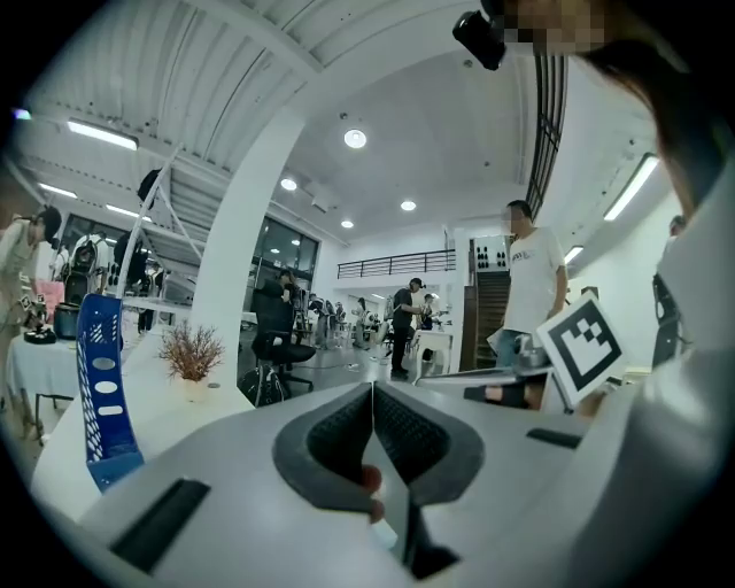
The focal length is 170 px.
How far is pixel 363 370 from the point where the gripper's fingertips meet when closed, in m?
2.95

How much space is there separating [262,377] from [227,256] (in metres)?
0.76

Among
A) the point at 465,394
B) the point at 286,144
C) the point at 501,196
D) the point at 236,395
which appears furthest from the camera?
the point at 501,196

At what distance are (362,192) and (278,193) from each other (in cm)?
319.7

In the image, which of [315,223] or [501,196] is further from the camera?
[315,223]

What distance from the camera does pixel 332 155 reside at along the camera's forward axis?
4572 millimetres

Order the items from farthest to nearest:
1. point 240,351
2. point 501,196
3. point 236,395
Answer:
point 501,196 → point 240,351 → point 236,395

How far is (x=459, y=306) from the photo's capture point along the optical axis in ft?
6.13

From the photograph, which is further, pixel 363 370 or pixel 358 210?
pixel 358 210

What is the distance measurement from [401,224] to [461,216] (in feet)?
8.72

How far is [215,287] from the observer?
710mm

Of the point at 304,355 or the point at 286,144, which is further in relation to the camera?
the point at 304,355

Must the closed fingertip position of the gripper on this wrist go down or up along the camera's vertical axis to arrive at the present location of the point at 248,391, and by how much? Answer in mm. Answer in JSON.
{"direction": "down", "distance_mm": 525}

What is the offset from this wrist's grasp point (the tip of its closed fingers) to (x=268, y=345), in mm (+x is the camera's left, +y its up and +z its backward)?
(929, -384, -1291)

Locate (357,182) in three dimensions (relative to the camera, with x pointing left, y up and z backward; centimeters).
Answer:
(46.2, 416.9, -561.2)

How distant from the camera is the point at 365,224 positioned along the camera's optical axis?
788.4 cm

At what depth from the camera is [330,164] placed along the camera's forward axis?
491.6 cm

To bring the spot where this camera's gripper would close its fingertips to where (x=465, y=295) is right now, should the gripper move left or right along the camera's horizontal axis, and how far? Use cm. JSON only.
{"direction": "right", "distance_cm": 109.4}

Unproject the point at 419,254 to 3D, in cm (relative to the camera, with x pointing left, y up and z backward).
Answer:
(-194.9, 167.6, -660.7)

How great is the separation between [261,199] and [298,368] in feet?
7.43

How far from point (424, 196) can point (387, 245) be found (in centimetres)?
252.8

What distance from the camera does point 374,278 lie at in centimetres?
720.4

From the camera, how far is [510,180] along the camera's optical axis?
4.37 metres

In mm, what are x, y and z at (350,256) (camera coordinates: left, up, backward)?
(943, 1928, -8177)

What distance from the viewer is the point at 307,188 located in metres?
5.46

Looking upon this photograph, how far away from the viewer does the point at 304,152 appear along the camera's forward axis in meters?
4.37

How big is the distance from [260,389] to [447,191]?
24.067 feet
